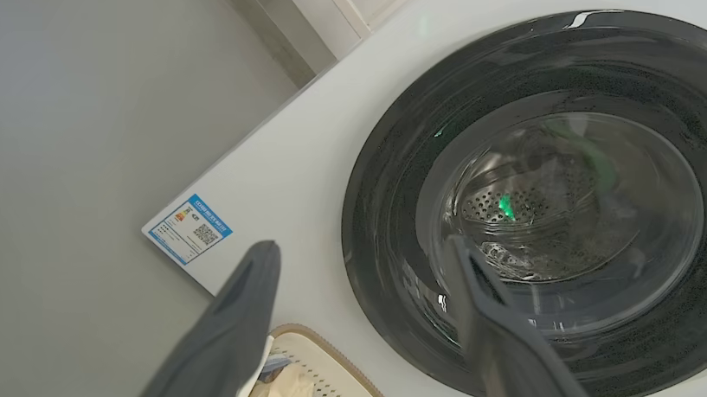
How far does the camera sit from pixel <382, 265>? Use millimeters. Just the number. 482
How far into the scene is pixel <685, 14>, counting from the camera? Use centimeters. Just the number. 32.8
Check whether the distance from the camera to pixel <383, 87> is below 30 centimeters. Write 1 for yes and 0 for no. 0
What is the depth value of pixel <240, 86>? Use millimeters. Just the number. 890
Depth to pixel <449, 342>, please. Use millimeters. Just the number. 521
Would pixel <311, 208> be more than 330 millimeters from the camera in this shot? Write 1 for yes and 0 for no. 1
